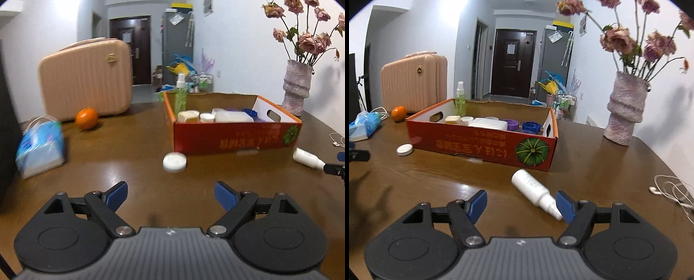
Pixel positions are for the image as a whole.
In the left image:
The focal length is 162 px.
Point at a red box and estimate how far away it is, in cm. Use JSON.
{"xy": [235, 140], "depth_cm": 29.9}
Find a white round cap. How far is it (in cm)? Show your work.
Location: (174, 162)
Endpoints: (162, 162), (186, 162)
Span in the image = 186 − 162 = 24 px
Physical span ≈ 4.1 cm
Depth = focal length × physical span ÷ span in the image = 162 × 4.1 ÷ 24 = 27.7 cm
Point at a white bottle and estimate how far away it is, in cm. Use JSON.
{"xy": [307, 157], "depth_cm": 25.9}
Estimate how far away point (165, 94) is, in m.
0.42
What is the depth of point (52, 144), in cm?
24.7
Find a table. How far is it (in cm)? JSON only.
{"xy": [134, 172], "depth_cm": 26.7}
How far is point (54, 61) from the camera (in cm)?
33.3
